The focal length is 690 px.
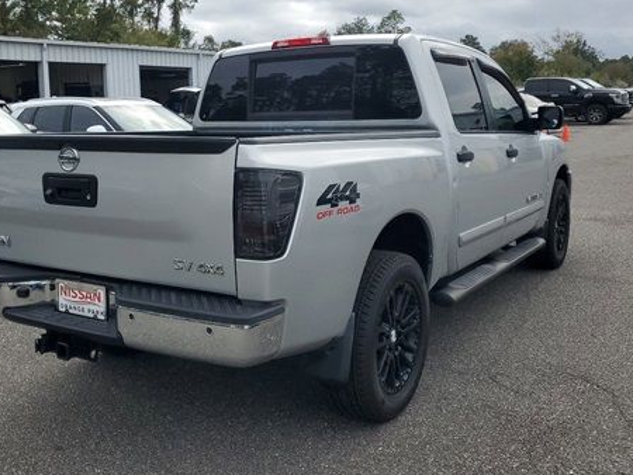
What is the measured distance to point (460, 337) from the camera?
4740mm

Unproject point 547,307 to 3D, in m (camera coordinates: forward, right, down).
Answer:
(5.45, 1.77, 0.53)

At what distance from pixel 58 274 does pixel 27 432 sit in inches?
32.5

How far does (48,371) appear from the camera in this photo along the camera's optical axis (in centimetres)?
409

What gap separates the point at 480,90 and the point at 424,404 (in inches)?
91.1

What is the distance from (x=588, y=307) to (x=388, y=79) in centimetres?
256

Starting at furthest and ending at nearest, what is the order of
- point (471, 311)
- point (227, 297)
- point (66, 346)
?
point (471, 311) > point (66, 346) > point (227, 297)

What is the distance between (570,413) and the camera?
11.8 feet

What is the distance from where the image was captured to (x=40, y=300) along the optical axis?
3167 millimetres

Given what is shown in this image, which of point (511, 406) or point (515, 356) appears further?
point (515, 356)

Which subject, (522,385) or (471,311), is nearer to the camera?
(522,385)

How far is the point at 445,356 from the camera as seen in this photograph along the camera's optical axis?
14.5ft

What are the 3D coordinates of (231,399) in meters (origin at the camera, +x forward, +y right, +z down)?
(3.74, -0.46, 0.87)

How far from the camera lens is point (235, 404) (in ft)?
12.1

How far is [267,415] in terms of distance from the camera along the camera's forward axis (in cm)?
357

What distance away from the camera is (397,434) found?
338 centimetres

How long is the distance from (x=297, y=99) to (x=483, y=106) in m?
1.36

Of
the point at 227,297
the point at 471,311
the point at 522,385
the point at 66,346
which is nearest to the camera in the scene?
the point at 227,297

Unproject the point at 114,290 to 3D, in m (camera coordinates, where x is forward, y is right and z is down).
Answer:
(2.95, -0.87, 0.23)

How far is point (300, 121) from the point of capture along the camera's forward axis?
4.34 meters

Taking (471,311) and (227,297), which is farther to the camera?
(471,311)

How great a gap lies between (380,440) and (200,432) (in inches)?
34.0

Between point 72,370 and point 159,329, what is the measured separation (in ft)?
5.49
